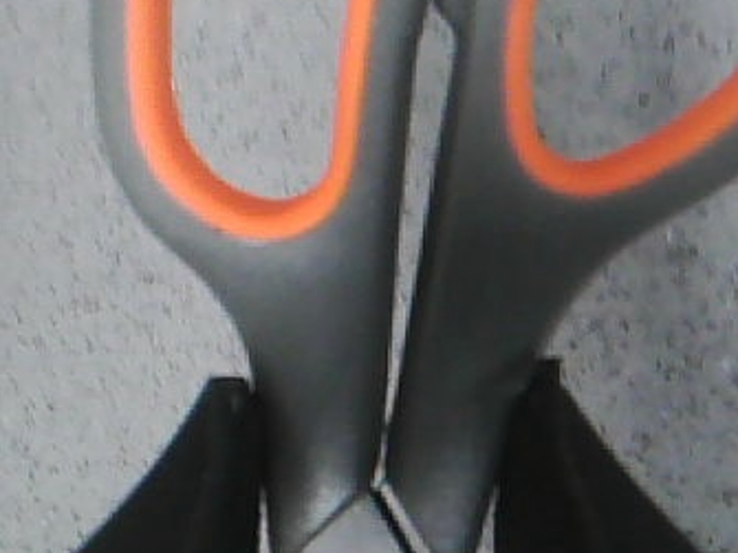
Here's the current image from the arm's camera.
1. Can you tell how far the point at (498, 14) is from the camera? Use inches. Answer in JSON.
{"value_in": 3.9}
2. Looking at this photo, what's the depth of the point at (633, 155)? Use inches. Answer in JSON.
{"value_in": 4.2}
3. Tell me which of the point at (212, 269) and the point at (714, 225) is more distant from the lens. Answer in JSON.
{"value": "point at (714, 225)"}
